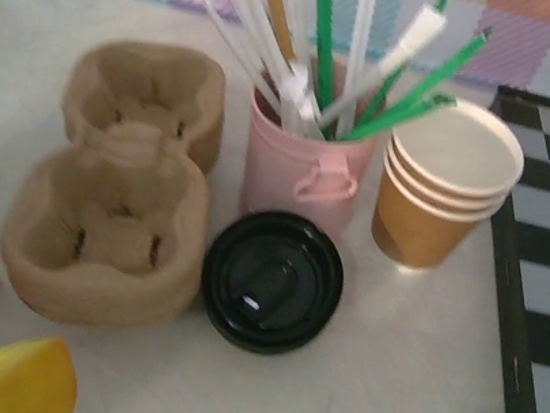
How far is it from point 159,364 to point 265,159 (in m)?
0.145

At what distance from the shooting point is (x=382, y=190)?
374 mm

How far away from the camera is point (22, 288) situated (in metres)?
0.294

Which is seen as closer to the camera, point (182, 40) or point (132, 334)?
point (132, 334)

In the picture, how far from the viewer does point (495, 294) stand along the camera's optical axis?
0.410 metres

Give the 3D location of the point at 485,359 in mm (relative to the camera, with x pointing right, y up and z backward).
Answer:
(150, -109, -375)

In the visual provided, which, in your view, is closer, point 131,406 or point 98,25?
point 131,406

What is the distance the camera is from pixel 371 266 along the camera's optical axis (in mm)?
413

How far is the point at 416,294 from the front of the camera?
15.81 inches

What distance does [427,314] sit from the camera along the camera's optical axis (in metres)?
0.392

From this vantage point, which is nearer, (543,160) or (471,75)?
(543,160)

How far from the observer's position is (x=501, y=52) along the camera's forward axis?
57.8cm

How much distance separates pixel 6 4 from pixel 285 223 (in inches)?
15.98

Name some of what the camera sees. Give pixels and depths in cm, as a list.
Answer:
- cup carrier (112, 230): 35.3 cm
- pink straw cup (295, 175): 35.0 cm

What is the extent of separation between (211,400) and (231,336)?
0.043 metres

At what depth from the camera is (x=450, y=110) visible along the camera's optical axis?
367 millimetres

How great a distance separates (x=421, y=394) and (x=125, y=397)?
186 mm

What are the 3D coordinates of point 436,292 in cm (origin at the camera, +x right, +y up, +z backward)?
(12.4, -6.6, -40.5)
